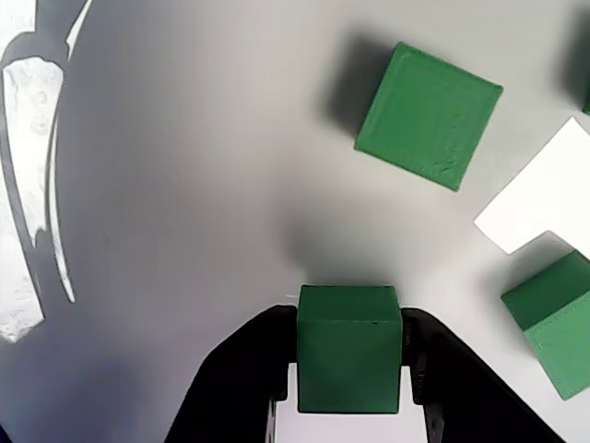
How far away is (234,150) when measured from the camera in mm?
107

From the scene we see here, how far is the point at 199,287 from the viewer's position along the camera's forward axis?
11.4 cm

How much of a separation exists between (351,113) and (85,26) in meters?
0.070

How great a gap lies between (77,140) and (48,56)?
25 mm

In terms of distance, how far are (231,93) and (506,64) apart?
61 millimetres

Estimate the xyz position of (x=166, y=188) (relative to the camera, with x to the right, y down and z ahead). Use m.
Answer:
(-0.038, -0.007, 0.110)

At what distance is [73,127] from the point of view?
0.352 feet

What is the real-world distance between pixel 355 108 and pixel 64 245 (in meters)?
0.080

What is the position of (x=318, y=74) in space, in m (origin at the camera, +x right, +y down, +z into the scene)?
(-0.003, -0.030, 0.103)

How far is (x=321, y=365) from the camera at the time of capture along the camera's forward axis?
0.099m

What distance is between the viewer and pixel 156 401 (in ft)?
0.395

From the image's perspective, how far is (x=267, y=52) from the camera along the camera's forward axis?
4.04 inches

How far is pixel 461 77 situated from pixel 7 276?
127 millimetres

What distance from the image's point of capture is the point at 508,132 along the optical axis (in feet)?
0.343

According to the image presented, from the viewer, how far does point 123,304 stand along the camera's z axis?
0.116 m

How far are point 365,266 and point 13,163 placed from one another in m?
0.097

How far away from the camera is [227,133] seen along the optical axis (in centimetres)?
10.7

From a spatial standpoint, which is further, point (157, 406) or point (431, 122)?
point (157, 406)

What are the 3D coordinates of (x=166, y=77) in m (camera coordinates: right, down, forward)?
(-0.037, -0.032, 0.104)
